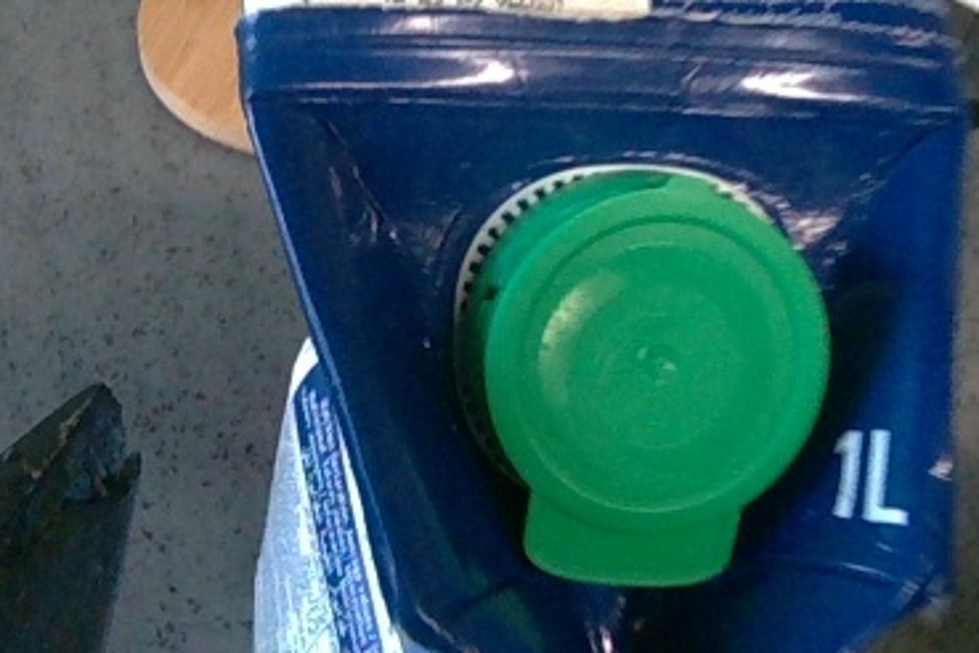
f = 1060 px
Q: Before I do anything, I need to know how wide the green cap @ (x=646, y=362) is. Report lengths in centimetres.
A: 2.8 centimetres
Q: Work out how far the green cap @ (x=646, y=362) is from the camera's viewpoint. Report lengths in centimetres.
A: 8.1 centimetres, roughly.
